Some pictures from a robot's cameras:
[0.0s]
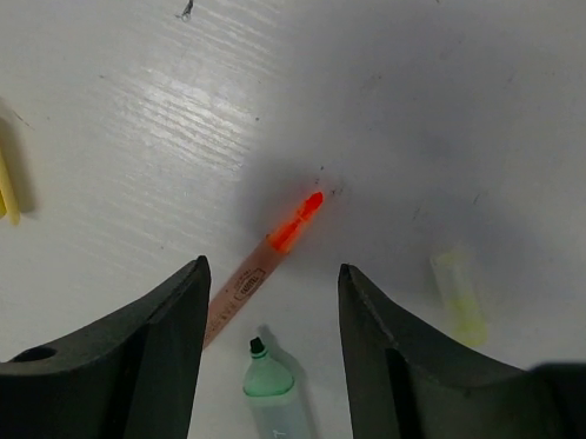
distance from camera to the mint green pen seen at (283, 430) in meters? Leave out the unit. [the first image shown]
0.213
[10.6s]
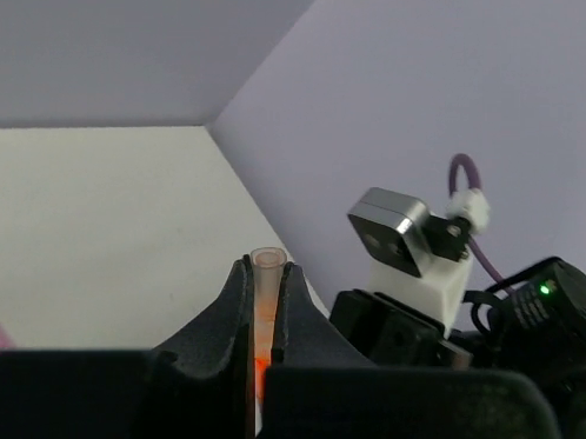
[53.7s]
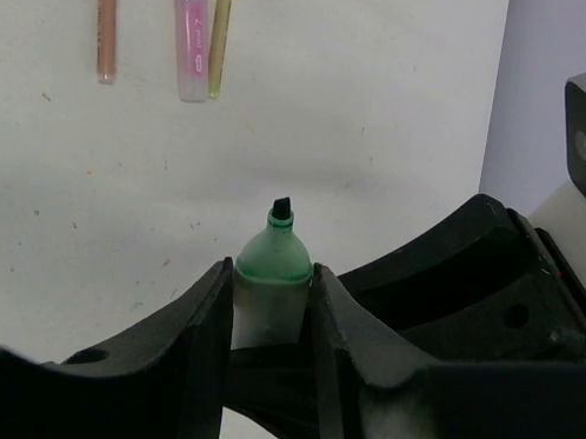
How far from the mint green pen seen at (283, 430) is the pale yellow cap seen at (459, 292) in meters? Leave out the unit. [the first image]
0.103
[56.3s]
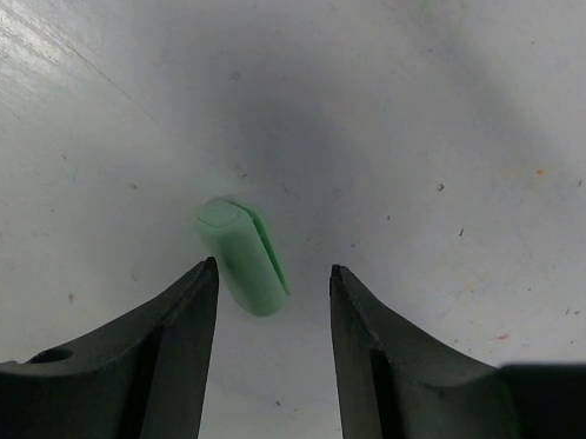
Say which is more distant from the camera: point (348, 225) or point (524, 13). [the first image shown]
point (348, 225)
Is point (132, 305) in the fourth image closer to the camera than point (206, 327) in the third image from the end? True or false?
false
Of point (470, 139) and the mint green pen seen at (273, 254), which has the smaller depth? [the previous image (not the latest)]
mint green pen seen at (273, 254)
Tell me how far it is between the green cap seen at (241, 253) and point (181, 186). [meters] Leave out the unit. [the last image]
0.032
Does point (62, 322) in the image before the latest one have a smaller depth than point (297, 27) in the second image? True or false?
true
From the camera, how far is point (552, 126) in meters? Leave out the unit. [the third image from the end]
0.650
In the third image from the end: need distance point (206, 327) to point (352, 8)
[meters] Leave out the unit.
0.783
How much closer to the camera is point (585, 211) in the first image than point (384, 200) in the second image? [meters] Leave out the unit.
0.085
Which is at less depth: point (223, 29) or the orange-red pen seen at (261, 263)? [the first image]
point (223, 29)
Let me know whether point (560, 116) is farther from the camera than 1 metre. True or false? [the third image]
false
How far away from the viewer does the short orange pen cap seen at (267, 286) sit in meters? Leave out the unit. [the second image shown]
0.125
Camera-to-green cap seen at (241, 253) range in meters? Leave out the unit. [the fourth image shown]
0.164
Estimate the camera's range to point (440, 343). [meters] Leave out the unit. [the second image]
0.226
